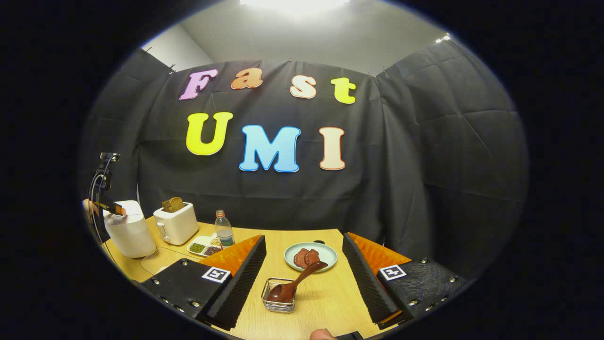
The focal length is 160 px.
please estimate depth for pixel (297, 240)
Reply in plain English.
Roughly 25.1 inches.
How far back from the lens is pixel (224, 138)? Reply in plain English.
Somewhere near 31.6 inches.
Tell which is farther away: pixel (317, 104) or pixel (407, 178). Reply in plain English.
Pixel (317, 104) is further.
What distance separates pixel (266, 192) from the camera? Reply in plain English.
Close to 33.3 inches.
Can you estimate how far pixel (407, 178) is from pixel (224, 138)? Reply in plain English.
~44.4 inches
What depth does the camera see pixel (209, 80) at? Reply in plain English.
The depth is 29.3 inches.
